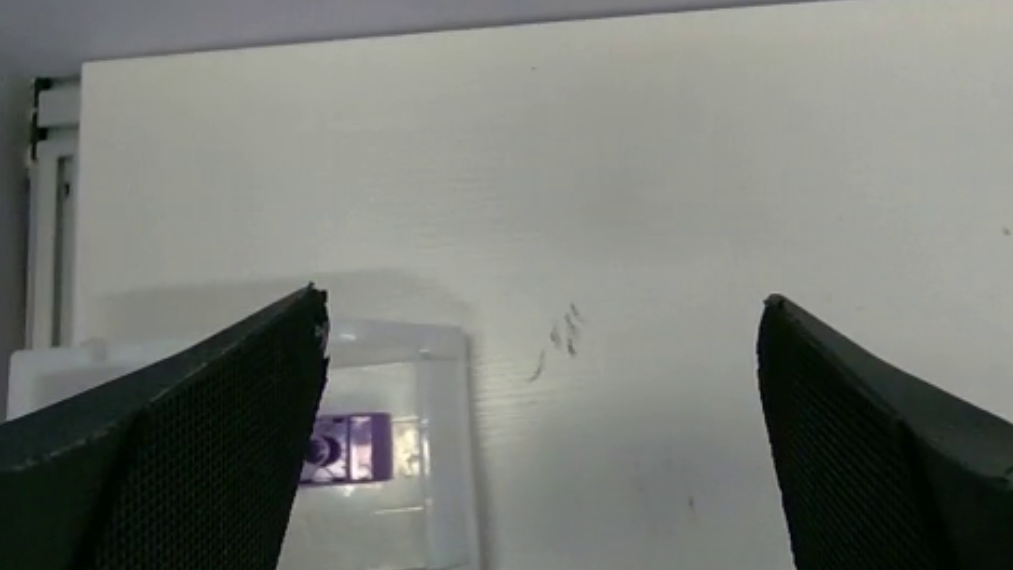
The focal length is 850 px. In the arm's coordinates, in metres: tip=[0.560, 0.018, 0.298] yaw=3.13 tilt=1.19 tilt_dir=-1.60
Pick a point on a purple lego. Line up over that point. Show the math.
Purple lego: at (348, 445)
Spot straight below the gripper: (540, 416)
Gap right in the picture ≈ -0.089 m
Gap up in the picture ≈ -0.016 m
Picture right, in the arm's axes = (cos(yaw), sin(yaw)) = (cos(3.13), sin(3.13)) = (-1.000, 0.012)
Picture up, in the arm's axes = (-sin(yaw), cos(yaw)) = (-0.012, -1.000)
Move = gap right × picture right + gap up × picture up = -0.089 × (-1.000, 0.012) + (-0.016) × (-0.012, -1.000) = (0.089, 0.015) m
New position = tip + move = (0.560, 0.018) + (0.089, 0.015) = (0.649, 0.033) m
Distance to move = √(0.089² + 0.015²) = 0.090 m
Lined up before the move (within 0.02 m)? 0.090 ≥ 0.02, so no
